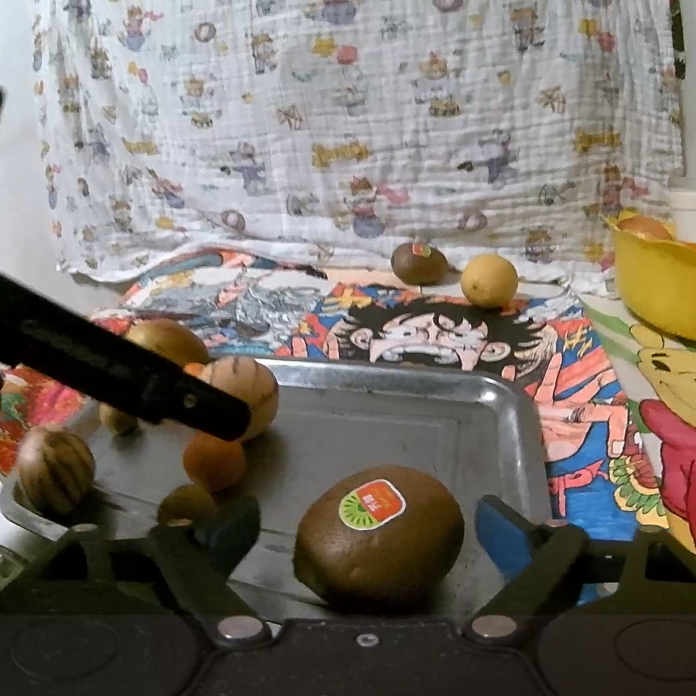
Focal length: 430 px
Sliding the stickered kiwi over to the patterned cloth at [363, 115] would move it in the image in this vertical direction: up.
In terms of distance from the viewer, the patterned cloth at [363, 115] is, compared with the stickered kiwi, farther.
